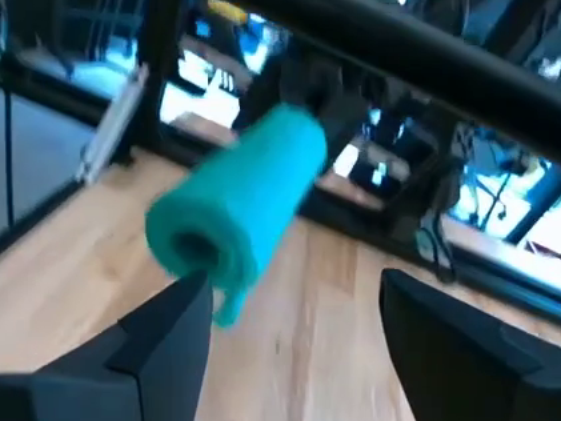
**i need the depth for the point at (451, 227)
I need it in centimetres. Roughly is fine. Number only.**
69

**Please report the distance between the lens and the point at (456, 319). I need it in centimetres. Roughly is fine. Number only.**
8

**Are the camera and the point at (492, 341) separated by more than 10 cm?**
No.

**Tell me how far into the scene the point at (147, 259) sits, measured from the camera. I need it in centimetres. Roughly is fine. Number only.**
40

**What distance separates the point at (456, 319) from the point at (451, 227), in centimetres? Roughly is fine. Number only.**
65

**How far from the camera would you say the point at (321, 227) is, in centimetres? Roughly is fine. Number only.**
56

